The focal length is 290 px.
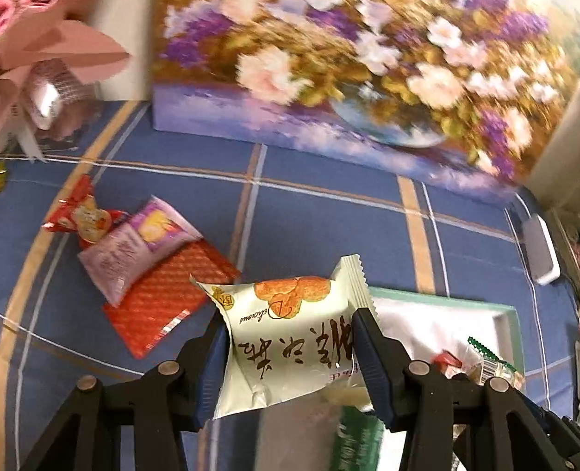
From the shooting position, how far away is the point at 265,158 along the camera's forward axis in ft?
1.142

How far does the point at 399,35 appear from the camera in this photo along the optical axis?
244 mm

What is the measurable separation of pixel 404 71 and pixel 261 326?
320mm

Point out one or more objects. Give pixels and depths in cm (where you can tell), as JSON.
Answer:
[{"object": "pink bouquet", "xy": [14, 40]}, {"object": "green-rimmed white tray", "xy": [440, 296]}, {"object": "flower painting", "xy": [338, 53], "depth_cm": 27.0}, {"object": "small red pack", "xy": [81, 215], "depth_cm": 20.5}, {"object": "purple pack", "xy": [130, 248], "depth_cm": 21.4}]

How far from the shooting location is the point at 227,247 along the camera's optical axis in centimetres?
27.2

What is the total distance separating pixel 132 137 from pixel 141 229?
0.623 ft

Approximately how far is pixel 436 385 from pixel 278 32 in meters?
0.332

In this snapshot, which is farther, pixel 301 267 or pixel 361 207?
pixel 361 207

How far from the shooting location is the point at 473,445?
5.1cm

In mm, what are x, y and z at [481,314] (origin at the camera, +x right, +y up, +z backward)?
(227, -93, -273)

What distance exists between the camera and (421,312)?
266 mm

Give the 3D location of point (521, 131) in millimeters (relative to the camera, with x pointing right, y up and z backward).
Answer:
(345, 158, -298)

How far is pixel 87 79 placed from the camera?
0.186 metres

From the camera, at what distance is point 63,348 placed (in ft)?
0.595

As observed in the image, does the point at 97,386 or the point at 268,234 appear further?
the point at 268,234

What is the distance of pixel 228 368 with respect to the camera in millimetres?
105

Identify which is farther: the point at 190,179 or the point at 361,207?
the point at 361,207

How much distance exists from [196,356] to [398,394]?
0.063 meters
